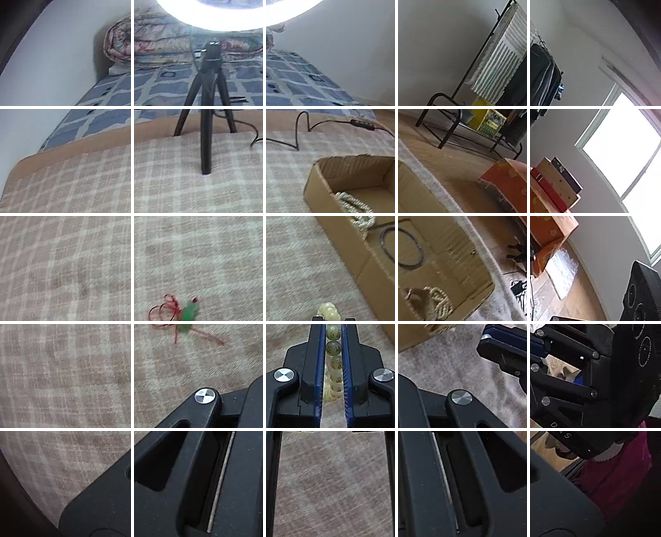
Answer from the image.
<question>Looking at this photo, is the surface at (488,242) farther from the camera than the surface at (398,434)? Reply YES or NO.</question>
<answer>YES</answer>
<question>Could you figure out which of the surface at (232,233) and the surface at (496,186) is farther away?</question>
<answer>surface at (496,186)</answer>
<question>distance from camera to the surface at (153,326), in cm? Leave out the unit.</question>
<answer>19.6</answer>
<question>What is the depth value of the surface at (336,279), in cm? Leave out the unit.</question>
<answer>29.6</answer>
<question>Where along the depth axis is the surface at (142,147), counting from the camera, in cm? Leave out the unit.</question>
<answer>31.7</answer>
